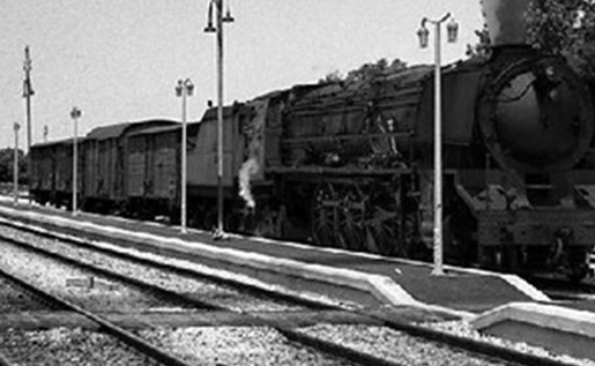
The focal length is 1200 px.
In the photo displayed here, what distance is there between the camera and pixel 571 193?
18.6 meters

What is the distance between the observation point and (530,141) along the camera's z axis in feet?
59.5

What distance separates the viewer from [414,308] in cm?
1460

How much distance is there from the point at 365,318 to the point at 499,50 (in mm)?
6295

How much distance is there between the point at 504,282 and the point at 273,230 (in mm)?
12153

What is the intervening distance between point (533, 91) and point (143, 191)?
26.1 metres

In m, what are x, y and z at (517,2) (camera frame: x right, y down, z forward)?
(3.74, -3.08, 20.23)

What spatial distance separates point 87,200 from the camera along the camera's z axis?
2098 inches

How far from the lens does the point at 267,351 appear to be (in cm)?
1205

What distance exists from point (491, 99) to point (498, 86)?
0.86 ft

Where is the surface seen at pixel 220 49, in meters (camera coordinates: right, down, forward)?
(-2.14, -3.72, 33.44)

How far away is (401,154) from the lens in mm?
19769

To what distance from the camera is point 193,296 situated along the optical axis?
1748 centimetres

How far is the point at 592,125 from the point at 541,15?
45.5 metres

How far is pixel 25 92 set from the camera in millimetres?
61634

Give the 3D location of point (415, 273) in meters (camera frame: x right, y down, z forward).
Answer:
(1.77, 1.35, 17.93)

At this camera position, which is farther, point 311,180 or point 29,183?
point 29,183

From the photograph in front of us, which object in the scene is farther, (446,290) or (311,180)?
(311,180)

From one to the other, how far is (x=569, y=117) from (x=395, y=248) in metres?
4.15

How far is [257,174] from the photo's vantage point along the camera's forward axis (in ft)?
91.2

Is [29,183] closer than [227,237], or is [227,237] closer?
[227,237]

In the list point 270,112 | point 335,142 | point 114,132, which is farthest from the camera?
point 114,132

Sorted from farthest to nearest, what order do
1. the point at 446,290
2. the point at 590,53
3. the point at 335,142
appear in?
the point at 590,53 > the point at 335,142 > the point at 446,290
